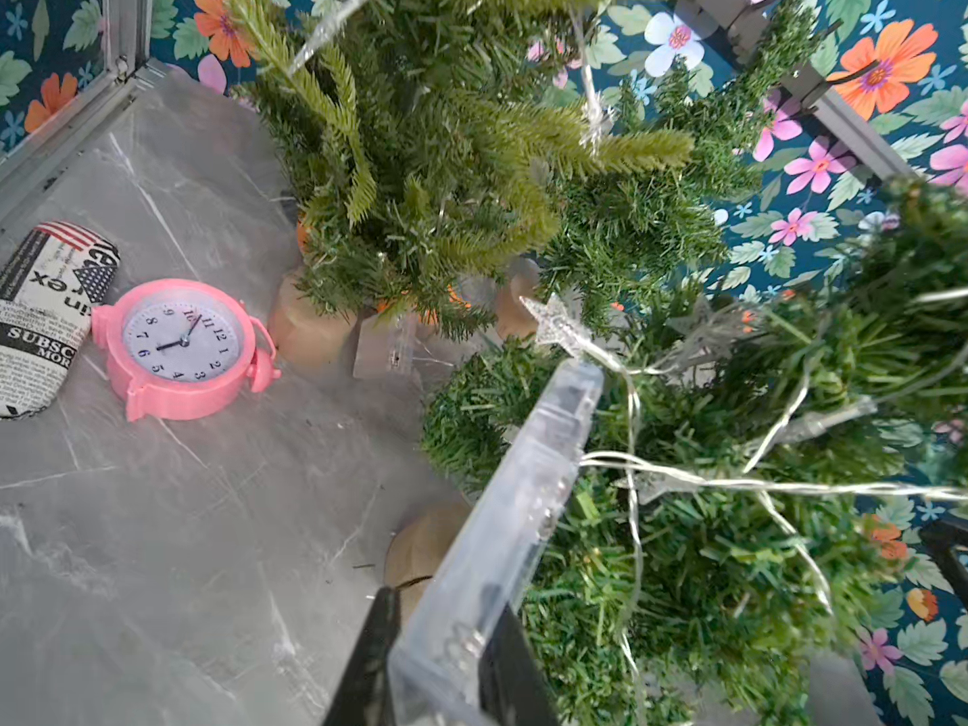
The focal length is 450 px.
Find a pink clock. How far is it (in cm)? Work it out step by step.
Position in the image: (176, 335)
Endpoints: (161, 280), (210, 413)
Apparent span = √((210 - 161)² + (413 - 280)²) = 142 px
Real span ≈ 11.3 cm
Depth = focal length × real span / apparent span = 450 × 11.3 / 142 = 35.8 cm
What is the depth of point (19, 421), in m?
0.311
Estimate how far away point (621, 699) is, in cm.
18.5
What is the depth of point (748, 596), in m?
0.164
